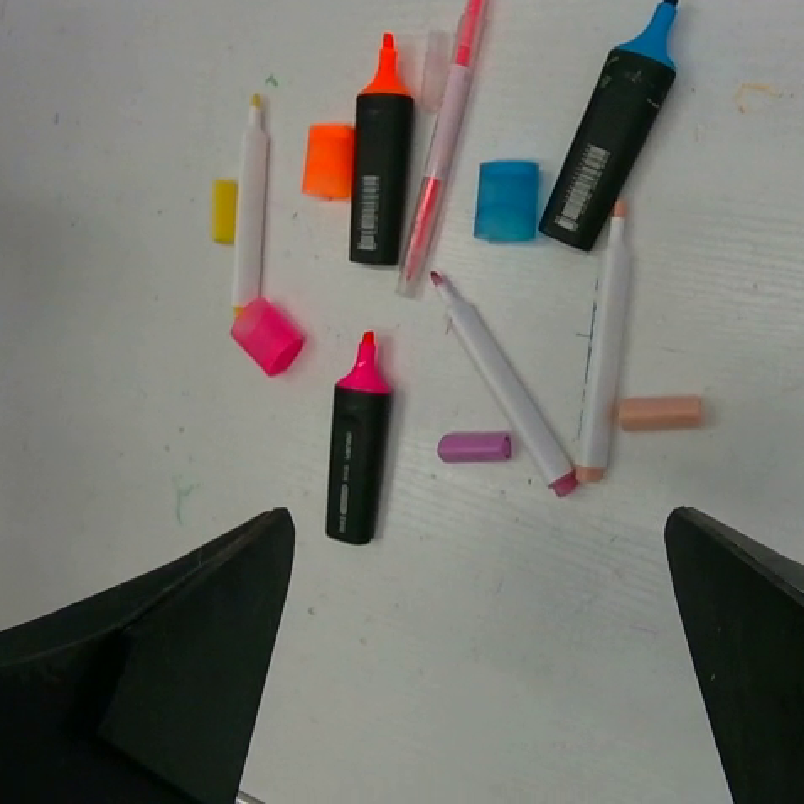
<question>If this shot were displayed mirrored, like a selfie preview, is the blue cap at column 508, row 204 on the right or left of the orange cap at column 331, row 142?</question>
<answer>left</answer>
<question>Should I advise someone starting from the orange cap at column 331, row 142 to search to the right in the image for the blue cap at column 508, row 204?</question>
<answer>yes</answer>
